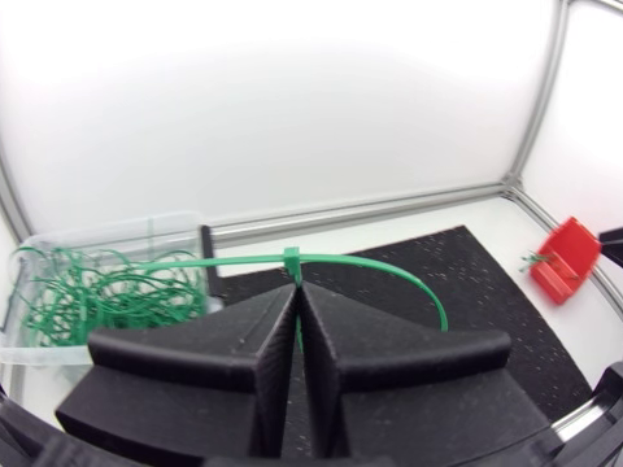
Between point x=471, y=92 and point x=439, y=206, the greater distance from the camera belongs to point x=439, y=206.
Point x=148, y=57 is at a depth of 0.32 m.
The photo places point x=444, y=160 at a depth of 0.69 m.
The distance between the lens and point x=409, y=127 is 0.58 m.
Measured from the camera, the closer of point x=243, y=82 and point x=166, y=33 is point x=166, y=33.
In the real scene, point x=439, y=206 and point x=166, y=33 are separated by 0.72 m, point to point.
